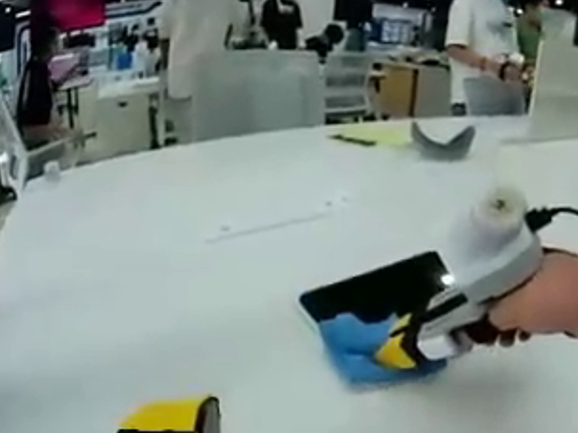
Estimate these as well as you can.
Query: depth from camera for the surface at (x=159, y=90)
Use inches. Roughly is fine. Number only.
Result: 108
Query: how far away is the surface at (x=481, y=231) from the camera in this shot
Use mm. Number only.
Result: 257
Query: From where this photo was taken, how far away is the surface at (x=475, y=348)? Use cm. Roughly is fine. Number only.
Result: 38
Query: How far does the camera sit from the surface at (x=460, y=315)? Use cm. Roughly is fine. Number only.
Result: 29
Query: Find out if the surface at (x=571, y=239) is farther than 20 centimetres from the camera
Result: yes
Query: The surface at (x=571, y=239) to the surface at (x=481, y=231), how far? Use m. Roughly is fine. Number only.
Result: 0.47
